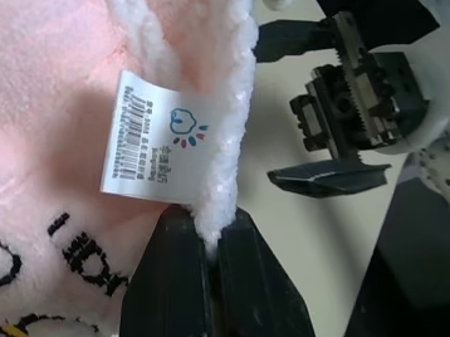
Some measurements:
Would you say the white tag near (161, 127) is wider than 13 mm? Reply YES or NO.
YES
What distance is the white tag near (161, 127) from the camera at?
About 4.8 in
